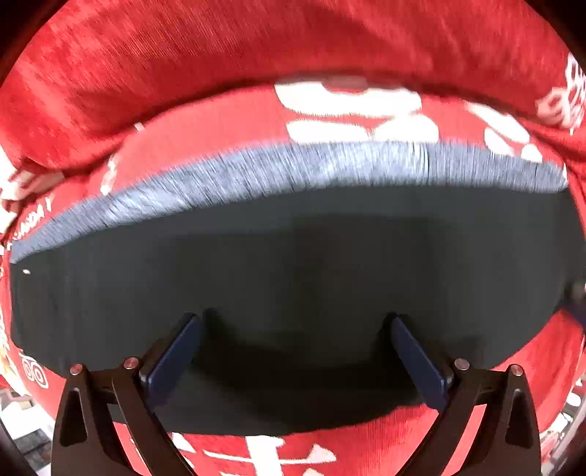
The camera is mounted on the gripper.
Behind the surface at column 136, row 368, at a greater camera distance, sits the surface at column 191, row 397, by 56 millimetres.
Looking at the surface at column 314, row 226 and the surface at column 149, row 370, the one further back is the surface at column 314, row 226.
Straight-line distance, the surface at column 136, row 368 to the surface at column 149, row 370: 7 millimetres.
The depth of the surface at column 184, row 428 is 115 millimetres.
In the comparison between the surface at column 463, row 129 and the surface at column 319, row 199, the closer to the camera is the surface at column 319, row 199.
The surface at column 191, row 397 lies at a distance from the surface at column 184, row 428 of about 35 millimetres.
